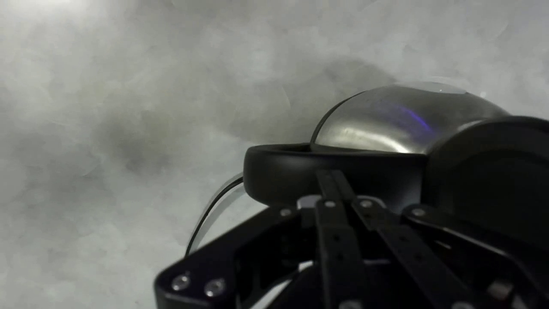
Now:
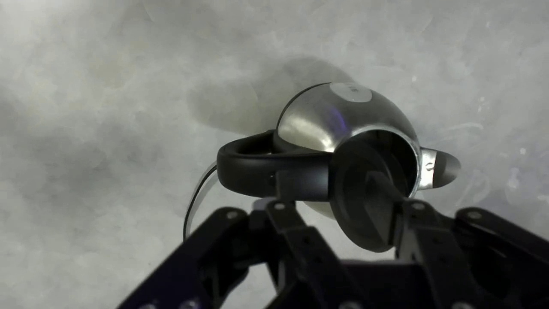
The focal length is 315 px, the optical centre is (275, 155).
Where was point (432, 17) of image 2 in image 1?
[508, 22]
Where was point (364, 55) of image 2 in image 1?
[423, 62]
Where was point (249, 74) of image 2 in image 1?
[282, 76]
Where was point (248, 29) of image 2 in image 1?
[285, 23]
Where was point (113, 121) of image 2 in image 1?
[113, 121]
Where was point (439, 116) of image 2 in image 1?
hidden
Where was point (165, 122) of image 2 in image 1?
[176, 126]
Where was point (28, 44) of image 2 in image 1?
[27, 24]
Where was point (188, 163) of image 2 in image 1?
[199, 179]
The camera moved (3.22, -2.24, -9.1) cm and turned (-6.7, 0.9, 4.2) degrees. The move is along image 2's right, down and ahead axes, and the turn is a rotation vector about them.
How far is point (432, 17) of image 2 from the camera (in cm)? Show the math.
In image 1: (508, 22)
Lens distortion: small
Corrected for the turn = (508, 22) rotated by (6.7, -0.9, -4.2) degrees = (502, -40)
Disparity in x = 502 - 432 = 70 px
Pixels from centre = 502 - 275 = 227 px
Depth = (focal length · move right - pixels from centre · move ahead) / disparity = (315 · 3.22 - 227 · (-9.1)) / 70 = (1014.3 - (-2065.7)) / 70 = 3080 / 70 = 44.0 cm
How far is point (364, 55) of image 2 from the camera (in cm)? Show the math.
In image 1: (423, 62)
Lens distortion: small
Corrected for the turn = (423, 62) rotated by (6.7, -0.9, -4.2) degrees = (415, 10)
Disparity in x = 415 - 364 = 51 px
Pixels from centre = 415 - 275 = 140 px
Depth = (focal length · move right - pixels from centre · move ahead) / disparity = (315 · 3.22 - 140 · (-9.1)) / 51 = (1014.3 - (-1274)) / 51 = 2288.3 / 51 = 44.9 cm
